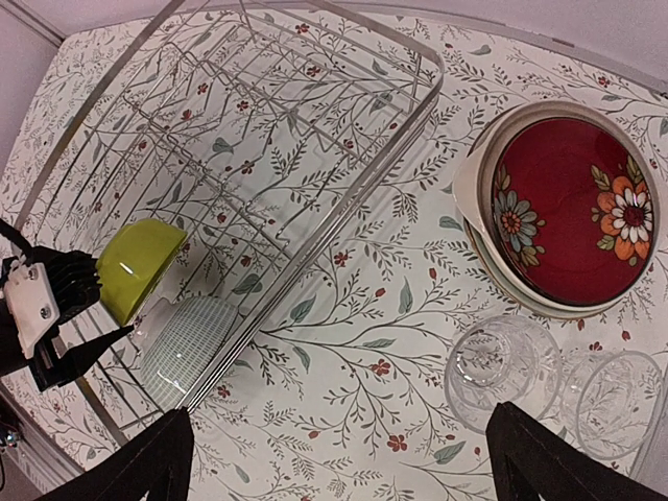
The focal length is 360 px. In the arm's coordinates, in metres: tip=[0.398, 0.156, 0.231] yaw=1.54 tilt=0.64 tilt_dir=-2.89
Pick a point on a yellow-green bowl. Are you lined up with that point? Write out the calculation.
Yellow-green bowl: at (140, 253)
Where the gripper would land if lowered vertically: (389, 347)
Offset right in the image ≈ -0.189 m
Offset up in the image ≈ 0.080 m
Image right, in the arm's axes = (cos(yaw), sin(yaw)) = (cos(1.54), sin(1.54)) = (0.031, 1.000)
Image up, in the arm's axes = (-sin(yaw), cos(yaw)) = (-1.000, 0.031)
Move = offset right × image right + offset up × image up = -0.189 × (0.031, 1.000) + 0.080 × (-1.000, 0.031) = (-0.086, -0.187) m
Goal = tip + move = (0.398, 0.156) + (-0.086, -0.187) = (0.312, -0.031) m
Distance to move = √((-0.086)² + (-0.187)²) = 0.206 m
Lined up (within 0.02 m)? 0.206 ≥ 0.02, so no
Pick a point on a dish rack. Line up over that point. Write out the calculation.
Dish rack: at (200, 129)
Where the gripper would land if lowered vertically: (389, 347)
Offset right in the image ≈ -0.208 m
Offset up in the image ≈ 0.245 m
Image right, in the arm's axes = (cos(yaw), sin(yaw)) = (cos(1.54), sin(1.54)) = (0.031, 1.000)
Image up, in the arm's axes = (-sin(yaw), cos(yaw)) = (-1.000, 0.031)
Move = offset right × image right + offset up × image up = -0.208 × (0.031, 1.000) + 0.245 × (-1.000, 0.031) = (-0.251, -0.200) m
Goal = tip + move = (0.398, 0.156) + (-0.251, -0.200) = (0.147, -0.044) m
Distance to move = √((-0.251)² + (-0.200)²) = 0.321 m
Lined up before the move (within 0.02 m)? 0.321 ≥ 0.02, so no
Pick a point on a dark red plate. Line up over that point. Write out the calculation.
Dark red plate: at (574, 216)
Where the gripper would land if lowered vertically: (389, 347)
Offset right in the image ≈ 0.165 m
Offset up in the image ≈ 0.099 m
Image right, in the arm's axes = (cos(yaw), sin(yaw)) = (cos(1.54), sin(1.54)) = (0.031, 1.000)
Image up, in the arm's axes = (-sin(yaw), cos(yaw)) = (-1.000, 0.031)
Move = offset right × image right + offset up × image up = 0.165 × (0.031, 1.000) + 0.099 × (-1.000, 0.031) = (-0.094, 0.168) m
Goal = tip + move = (0.398, 0.156) + (-0.094, 0.168) = (0.304, 0.324) m
Distance to move = √((-0.094)² + 0.168²) = 0.193 m
Lined up before the move (within 0.02 m)? 0.193 ≥ 0.02, so no
